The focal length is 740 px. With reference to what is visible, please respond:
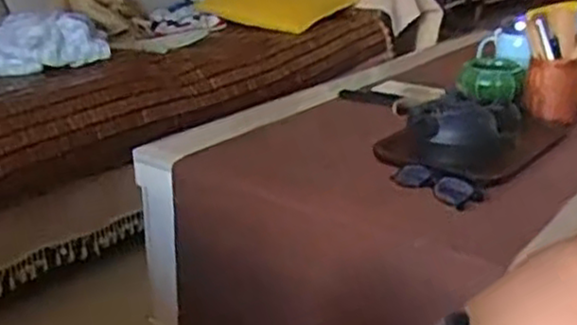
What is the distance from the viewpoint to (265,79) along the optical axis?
69.45 inches

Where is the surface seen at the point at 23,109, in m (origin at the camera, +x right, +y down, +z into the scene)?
(-0.488, -0.097, 1.352)

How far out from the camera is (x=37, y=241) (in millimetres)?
1385

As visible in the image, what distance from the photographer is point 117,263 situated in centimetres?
157.9

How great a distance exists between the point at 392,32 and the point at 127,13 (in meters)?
0.785

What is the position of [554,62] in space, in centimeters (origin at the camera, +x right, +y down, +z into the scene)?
(42.7, -16.1, 119.1)

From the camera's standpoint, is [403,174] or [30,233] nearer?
[403,174]

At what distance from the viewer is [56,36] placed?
1551 millimetres

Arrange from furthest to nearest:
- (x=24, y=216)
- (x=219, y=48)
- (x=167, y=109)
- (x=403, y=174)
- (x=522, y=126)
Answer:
(x=219, y=48), (x=167, y=109), (x=24, y=216), (x=522, y=126), (x=403, y=174)

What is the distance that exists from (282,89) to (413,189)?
34.35 inches

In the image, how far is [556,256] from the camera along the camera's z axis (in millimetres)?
368

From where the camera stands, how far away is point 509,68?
1.257 meters

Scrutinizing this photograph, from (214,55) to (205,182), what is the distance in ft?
2.736

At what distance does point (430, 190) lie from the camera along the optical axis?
3.075 ft

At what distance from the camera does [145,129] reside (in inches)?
59.19

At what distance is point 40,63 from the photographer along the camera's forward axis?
5.058 ft

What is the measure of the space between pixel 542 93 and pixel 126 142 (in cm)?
78.6

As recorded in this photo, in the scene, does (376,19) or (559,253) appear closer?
(559,253)

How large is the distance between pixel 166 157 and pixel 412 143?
370 mm

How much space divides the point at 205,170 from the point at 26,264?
1.783 feet

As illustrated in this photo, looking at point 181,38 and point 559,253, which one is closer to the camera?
point 559,253

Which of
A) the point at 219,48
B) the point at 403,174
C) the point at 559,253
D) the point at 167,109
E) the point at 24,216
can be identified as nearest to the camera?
the point at 559,253

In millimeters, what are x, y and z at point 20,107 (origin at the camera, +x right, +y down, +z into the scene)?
(-495, -101, 1357)
